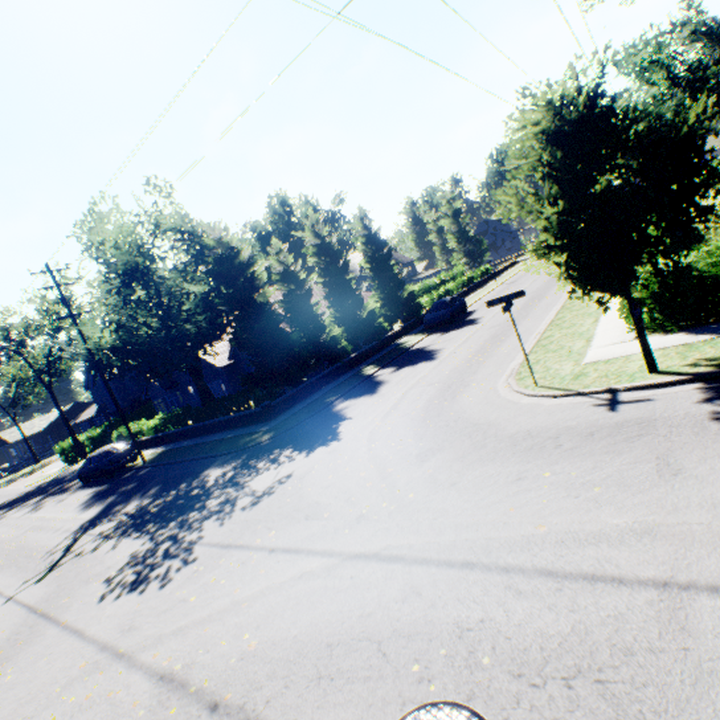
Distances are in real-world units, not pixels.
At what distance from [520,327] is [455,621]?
1616 centimetres

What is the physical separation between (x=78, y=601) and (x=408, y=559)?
8.20 m

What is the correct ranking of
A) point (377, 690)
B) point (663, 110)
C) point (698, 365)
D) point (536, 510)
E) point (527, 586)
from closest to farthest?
point (377, 690) < point (527, 586) < point (536, 510) < point (698, 365) < point (663, 110)

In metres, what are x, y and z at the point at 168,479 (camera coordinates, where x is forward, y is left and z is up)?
(17.76, 8.19, -5.13)

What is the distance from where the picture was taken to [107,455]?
2378 cm

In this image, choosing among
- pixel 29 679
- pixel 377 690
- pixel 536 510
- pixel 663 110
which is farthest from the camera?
pixel 663 110

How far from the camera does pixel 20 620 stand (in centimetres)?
970

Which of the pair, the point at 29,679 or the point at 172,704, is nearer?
the point at 172,704

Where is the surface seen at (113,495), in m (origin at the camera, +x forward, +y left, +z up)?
(19.06, 11.39, -6.26)

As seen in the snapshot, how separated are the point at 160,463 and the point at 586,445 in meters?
20.3

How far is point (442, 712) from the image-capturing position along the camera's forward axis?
3981mm

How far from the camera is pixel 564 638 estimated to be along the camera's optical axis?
4.26m

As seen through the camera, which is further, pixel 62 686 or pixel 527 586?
pixel 62 686

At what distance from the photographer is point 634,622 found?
13.6ft

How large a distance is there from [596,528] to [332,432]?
10042mm

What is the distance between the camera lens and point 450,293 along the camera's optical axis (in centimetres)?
4284

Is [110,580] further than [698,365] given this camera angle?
Yes

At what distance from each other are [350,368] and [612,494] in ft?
69.0

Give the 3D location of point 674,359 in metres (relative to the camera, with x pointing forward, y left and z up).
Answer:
(9.36, -6.74, 0.01)

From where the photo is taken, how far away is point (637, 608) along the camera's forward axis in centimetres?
429

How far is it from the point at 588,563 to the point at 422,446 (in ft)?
17.8

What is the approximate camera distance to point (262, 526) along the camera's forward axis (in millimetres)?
9547

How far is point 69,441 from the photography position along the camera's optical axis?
4169 cm
